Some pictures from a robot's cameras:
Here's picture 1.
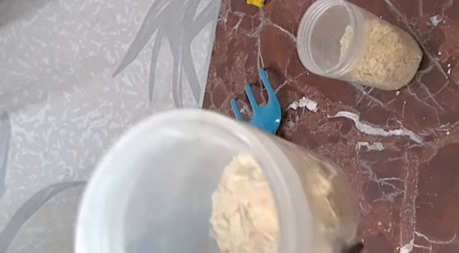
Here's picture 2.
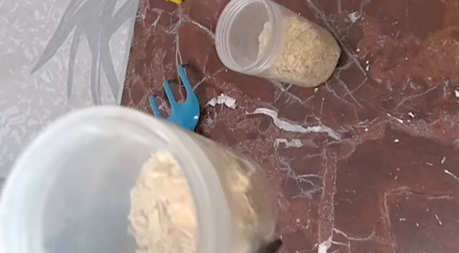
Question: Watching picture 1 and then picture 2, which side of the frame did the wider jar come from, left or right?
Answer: right

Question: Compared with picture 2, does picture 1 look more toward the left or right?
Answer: left

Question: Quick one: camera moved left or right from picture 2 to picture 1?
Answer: left

